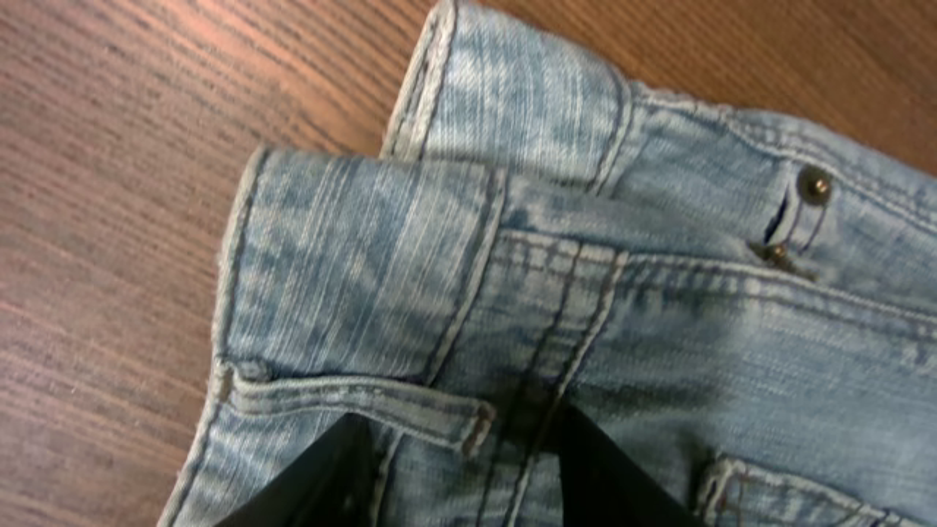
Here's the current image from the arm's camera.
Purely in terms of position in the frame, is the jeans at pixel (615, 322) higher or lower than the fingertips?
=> higher
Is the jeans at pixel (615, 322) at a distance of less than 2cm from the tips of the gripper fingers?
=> no
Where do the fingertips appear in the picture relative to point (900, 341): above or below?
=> below
